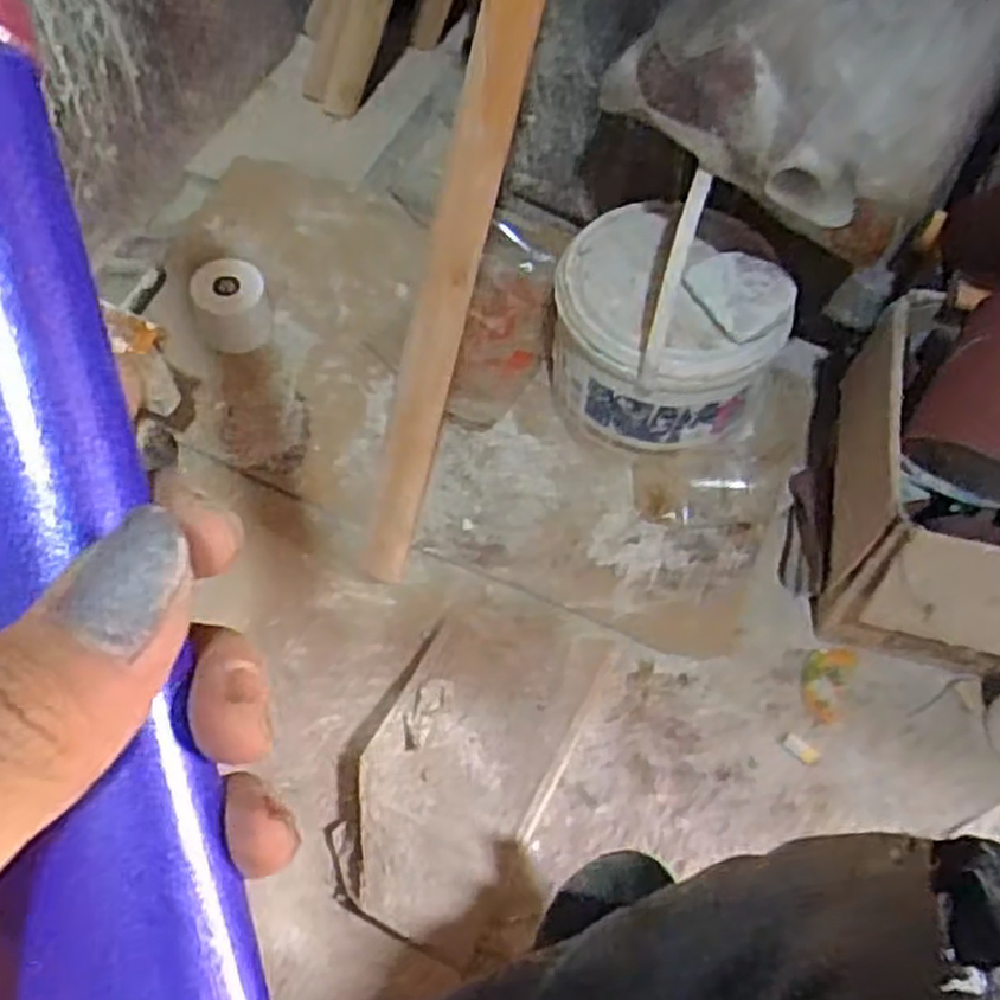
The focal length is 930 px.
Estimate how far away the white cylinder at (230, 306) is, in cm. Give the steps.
Endpoints: (230, 258), (230, 354)
True span ≈ 8.4 cm
Apparent span = 354 - 258 = 96 px
Distance = focal length · true span / apparent span = 930 · 8.4 / 96 = 81.4 cm
